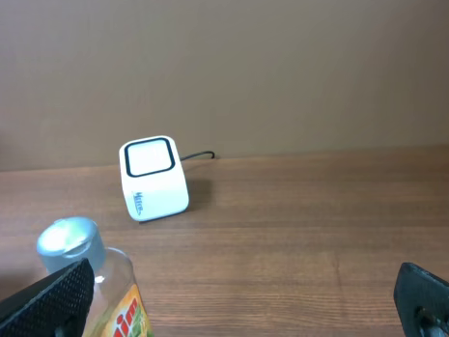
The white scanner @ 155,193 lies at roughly 449 mm from the camera.
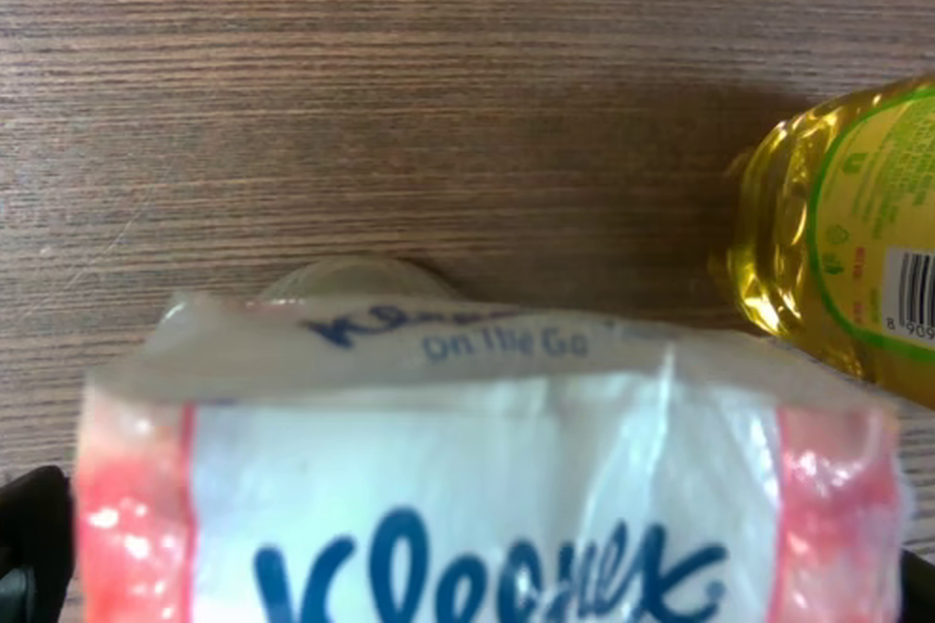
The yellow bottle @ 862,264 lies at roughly 115 mm from the camera.
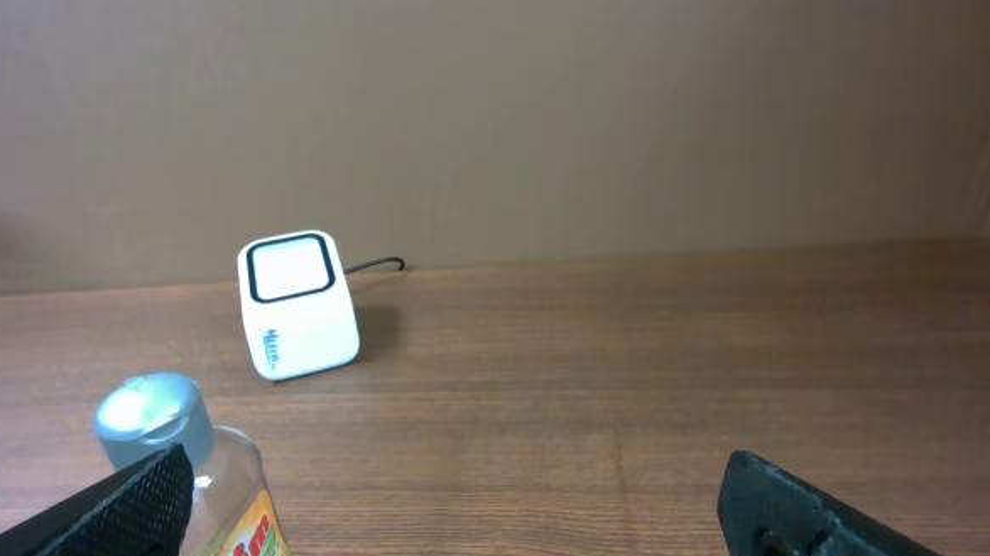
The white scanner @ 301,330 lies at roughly 449 mm from the camera.
